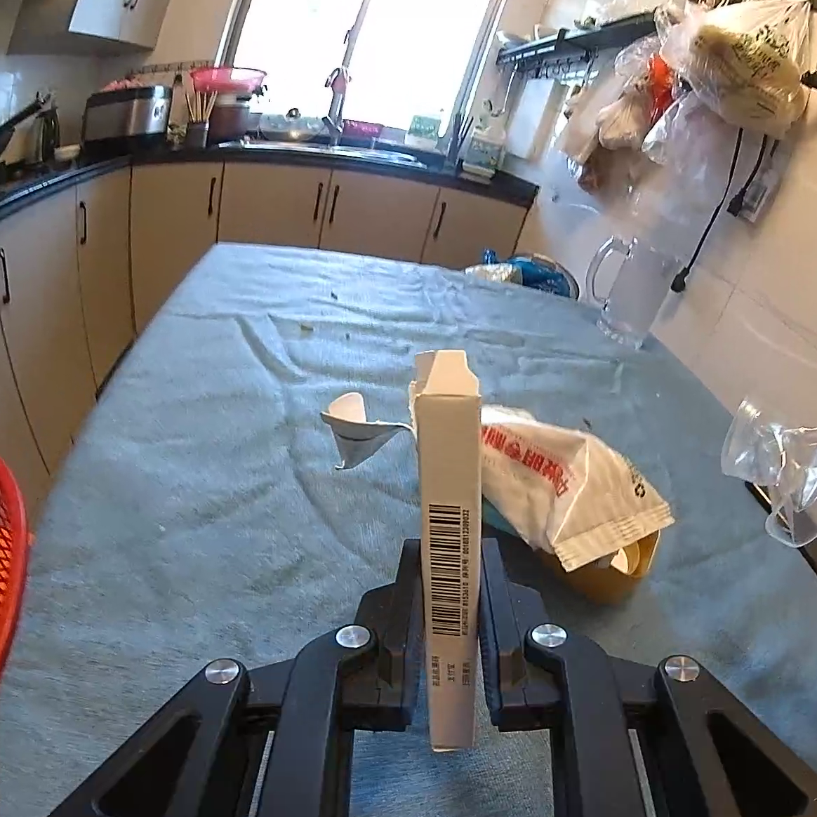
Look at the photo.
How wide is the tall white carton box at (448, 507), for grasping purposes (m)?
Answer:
0.014 metres
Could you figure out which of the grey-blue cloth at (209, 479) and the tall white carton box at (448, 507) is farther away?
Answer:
the grey-blue cloth
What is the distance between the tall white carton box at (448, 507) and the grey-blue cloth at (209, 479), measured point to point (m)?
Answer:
0.176 metres
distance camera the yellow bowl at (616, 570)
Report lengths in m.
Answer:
0.206 metres
